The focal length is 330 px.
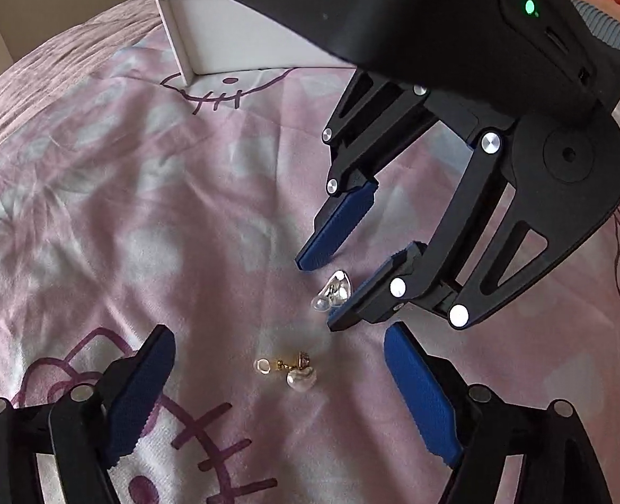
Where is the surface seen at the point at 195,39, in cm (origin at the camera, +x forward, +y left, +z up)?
(24.5, 10.2, 20.0)

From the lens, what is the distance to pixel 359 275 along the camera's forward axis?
6.77 inches

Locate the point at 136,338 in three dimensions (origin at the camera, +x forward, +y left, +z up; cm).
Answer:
(13.7, 8.2, -4.2)

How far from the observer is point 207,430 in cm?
11.6

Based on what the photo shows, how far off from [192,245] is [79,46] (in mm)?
569

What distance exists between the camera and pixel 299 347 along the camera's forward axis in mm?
148

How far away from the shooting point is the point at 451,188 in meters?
0.193

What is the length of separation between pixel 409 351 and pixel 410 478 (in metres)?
0.066

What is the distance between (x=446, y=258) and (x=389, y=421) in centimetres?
7.5

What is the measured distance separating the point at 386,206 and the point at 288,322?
0.300 ft

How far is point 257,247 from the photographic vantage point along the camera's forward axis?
18.0 cm

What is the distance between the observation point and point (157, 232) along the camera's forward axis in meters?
0.178

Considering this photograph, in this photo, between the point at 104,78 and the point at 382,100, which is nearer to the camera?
the point at 382,100

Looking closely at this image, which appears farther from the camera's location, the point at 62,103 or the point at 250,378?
the point at 62,103

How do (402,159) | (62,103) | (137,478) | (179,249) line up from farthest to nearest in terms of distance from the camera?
1. (62,103)
2. (402,159)
3. (179,249)
4. (137,478)

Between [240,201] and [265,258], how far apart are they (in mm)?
46

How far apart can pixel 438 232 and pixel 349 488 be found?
0.104m

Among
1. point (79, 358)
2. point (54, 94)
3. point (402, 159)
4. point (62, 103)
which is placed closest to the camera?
point (79, 358)

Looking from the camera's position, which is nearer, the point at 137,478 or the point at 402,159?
the point at 137,478

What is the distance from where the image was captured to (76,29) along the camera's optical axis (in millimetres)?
525

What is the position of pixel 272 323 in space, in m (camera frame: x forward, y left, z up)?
(0.154, 0.018, -0.035)

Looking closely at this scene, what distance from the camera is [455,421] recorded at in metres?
0.066

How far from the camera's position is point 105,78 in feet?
0.938
